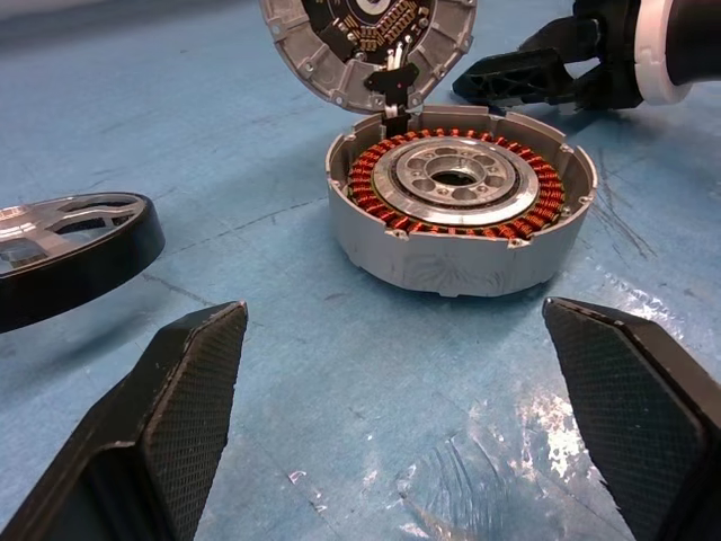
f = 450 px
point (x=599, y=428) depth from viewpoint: 8.3 centimeters
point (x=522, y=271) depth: 14.2 centimeters
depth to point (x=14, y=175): 23.0 centimeters
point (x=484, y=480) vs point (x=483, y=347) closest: point (x=484, y=480)
